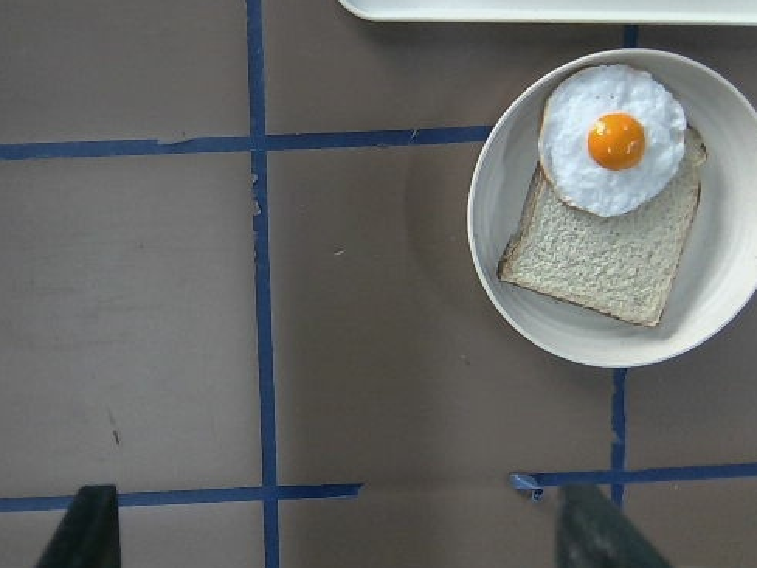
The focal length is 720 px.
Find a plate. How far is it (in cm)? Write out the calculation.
Position in the image: (725, 258)
Edge pixels: (617, 50), (617, 367)
Apparent size = 367 - 50 = 317 px
Physical size: about 19.8 cm
Depth = focal length * physical size / apparent size = 720 * 19.8 / 317 = 45.0 cm
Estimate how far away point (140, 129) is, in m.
0.463
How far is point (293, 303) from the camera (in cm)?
48.0
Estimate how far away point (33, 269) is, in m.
0.473
